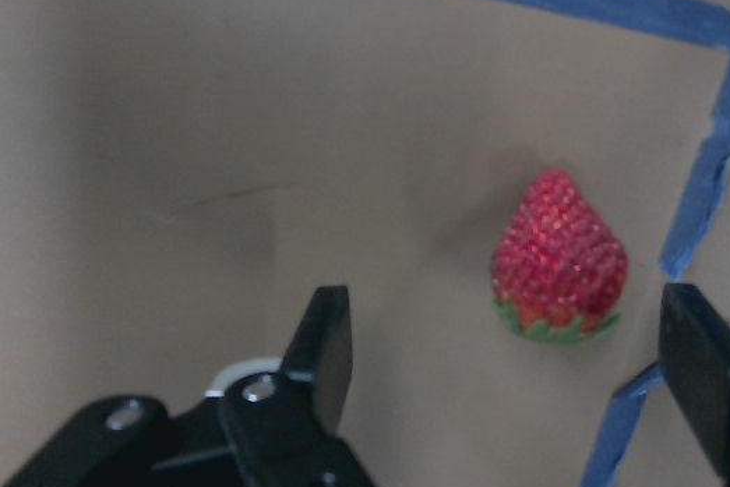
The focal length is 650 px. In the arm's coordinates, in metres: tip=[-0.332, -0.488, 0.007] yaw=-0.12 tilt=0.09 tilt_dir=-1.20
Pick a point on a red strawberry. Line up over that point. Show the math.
Red strawberry: pixel (560, 260)
Spot straight below the gripper: (505, 318)
Gap right in the picture ≈ 0.009 m
Gap up in the picture ≈ 0.023 m
Picture right, in the arm's axes = (cos(yaw), sin(yaw)) = (cos(-0.12), sin(-0.12)) = (0.993, -0.120)
Picture up, in the arm's axes = (-sin(yaw), cos(yaw)) = (0.120, 0.993)
Move = gap right * picture right + gap up * picture up = 0.009 * (0.993, -0.120) + 0.023 * (0.120, 0.993) = (0.012, 0.022) m
New position = tip + move = (-0.332, -0.488) + (0.012, 0.022) = (-0.320, -0.466) m
Length of the move = sqrt(0.012^2 + 0.022^2) = 0.025 m
Lined up already (within 0.02 m)? 0.025 >= 0.02, so no
